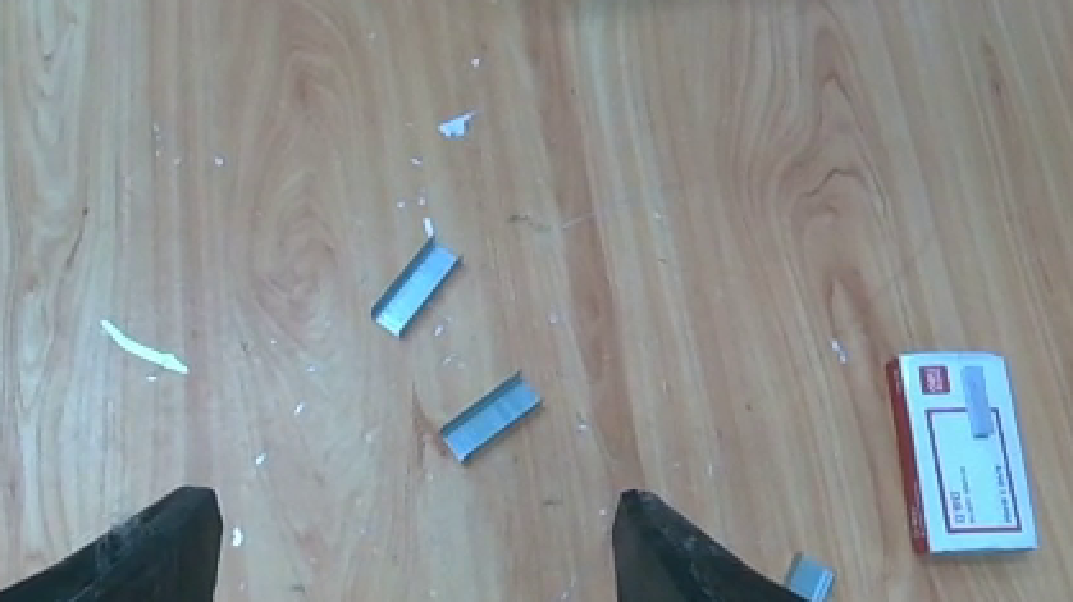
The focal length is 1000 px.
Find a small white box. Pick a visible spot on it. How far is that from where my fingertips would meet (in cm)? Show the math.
Where the fingertips would meet: pixel (412, 516), depth: about 14.9 cm
Small white box: pixel (951, 398), depth: about 34.0 cm
Forward = object depth - fingertip depth = 34.0 - 14.9 = 19.1 cm
Right of the fingertips: about 17.6 cm
Down from the fingertips: about -1.5 cm
Distance = sqrt(forward^2 + right^2 + down^2) = sqrt(19.1^2 + 17.6^2 + (-1.5)^2) = 26.0 cm
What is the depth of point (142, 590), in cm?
11.5
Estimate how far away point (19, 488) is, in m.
0.32
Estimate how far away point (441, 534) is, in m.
0.33
